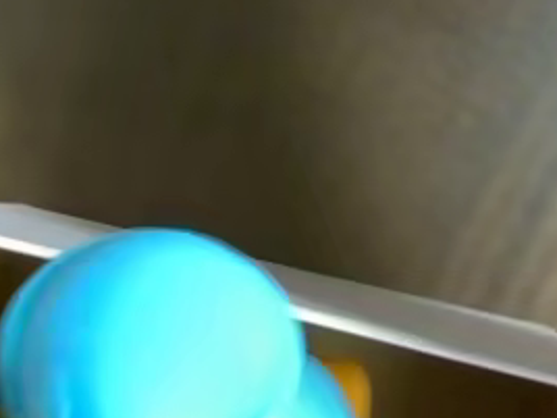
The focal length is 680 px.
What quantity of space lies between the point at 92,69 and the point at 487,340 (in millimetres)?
161

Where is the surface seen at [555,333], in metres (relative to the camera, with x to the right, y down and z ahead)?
(0.086, 0.040, 0.230)

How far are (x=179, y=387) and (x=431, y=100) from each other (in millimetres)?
170

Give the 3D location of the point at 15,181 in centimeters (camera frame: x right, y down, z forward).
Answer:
(-9.9, -1.1, 24.4)

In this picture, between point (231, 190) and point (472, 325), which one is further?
point (231, 190)

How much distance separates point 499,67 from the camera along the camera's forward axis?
0.23 metres

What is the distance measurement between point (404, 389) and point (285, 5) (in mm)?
135

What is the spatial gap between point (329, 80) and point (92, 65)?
0.09 meters

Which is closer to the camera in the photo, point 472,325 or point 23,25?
point 472,325

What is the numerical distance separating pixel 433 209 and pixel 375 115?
0.04m

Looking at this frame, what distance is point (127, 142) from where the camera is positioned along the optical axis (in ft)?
0.79

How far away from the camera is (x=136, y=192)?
24.1cm

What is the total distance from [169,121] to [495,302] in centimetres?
12.5

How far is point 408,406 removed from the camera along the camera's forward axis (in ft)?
0.76

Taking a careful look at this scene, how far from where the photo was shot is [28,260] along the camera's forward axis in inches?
9.31

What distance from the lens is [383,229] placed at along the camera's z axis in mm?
235

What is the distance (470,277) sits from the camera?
232mm

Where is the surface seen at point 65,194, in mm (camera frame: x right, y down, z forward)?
(-79, -6, 243)

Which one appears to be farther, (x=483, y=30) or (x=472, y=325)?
(x=483, y=30)

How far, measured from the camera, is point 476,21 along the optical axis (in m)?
0.23

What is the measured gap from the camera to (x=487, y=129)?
0.764 feet
